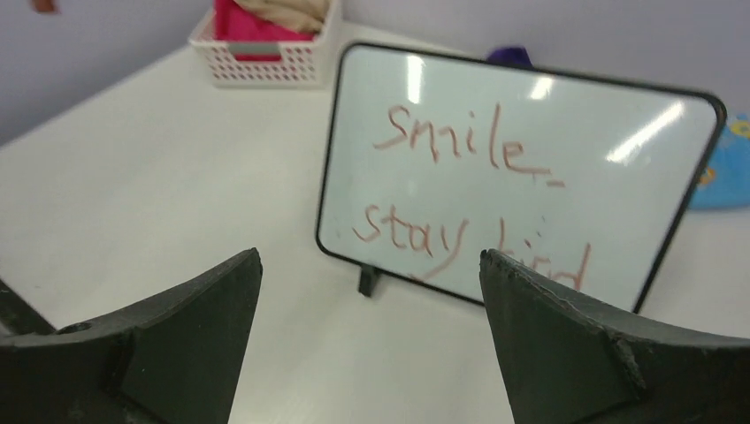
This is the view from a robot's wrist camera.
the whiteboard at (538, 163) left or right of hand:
right
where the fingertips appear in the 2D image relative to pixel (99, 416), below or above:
above
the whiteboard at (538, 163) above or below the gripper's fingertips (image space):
above
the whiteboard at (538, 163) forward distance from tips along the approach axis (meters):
0.14
